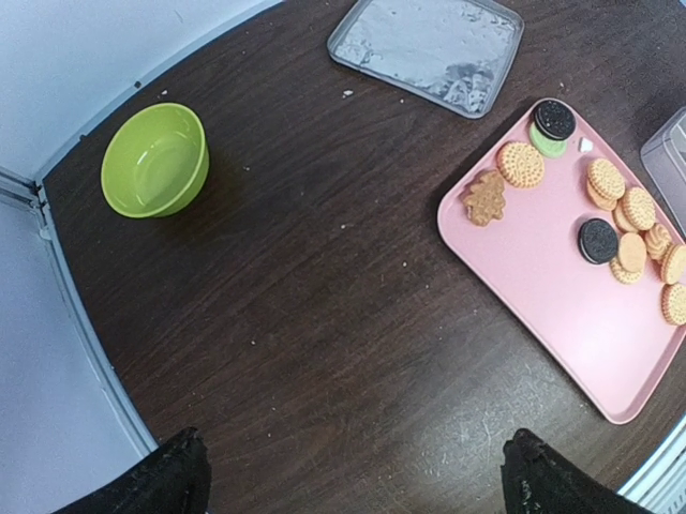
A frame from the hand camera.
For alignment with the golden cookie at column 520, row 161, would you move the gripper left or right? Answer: right
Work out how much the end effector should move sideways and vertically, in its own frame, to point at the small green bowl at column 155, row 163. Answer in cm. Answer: 20.3 to the left / 5.2 up
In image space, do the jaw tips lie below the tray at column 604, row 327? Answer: yes
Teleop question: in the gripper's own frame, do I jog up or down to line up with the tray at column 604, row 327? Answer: down
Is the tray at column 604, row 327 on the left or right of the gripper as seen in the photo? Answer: right
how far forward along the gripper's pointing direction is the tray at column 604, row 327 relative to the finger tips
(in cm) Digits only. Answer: 18.6
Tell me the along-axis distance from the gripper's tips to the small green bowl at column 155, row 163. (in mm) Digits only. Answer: 270
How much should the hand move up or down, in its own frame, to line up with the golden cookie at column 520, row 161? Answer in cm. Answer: 5.2 up
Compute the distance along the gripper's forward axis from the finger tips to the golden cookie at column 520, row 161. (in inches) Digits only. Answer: 10.4
